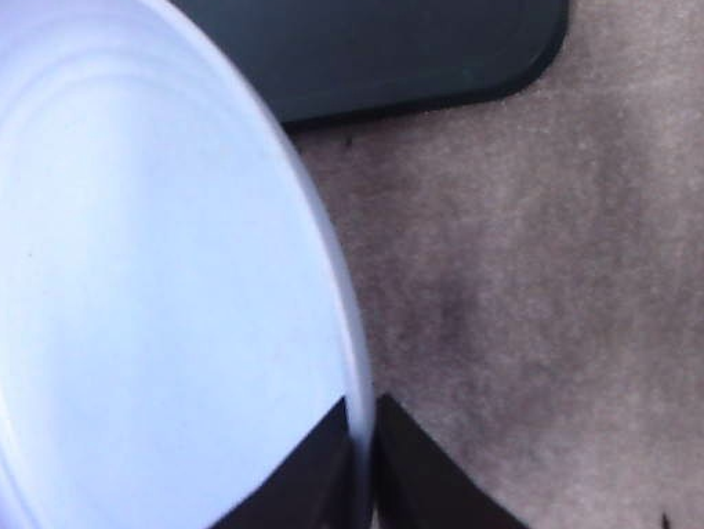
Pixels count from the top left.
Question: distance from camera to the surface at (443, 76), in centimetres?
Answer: 21.9 centimetres

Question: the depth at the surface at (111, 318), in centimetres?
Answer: 18.7 centimetres

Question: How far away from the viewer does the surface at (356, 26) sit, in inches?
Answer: 9.7 inches

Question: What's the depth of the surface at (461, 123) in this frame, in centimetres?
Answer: 21.9 centimetres

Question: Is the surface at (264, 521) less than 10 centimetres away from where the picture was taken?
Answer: Yes

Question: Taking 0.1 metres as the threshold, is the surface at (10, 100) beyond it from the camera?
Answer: Yes

